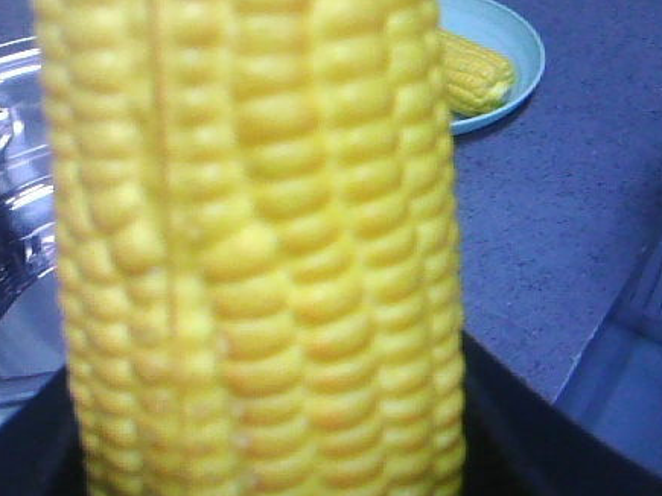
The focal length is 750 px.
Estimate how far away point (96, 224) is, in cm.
7.9
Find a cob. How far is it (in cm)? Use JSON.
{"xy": [236, 11], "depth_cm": 7.1}
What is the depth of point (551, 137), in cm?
56.4
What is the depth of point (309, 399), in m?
0.080
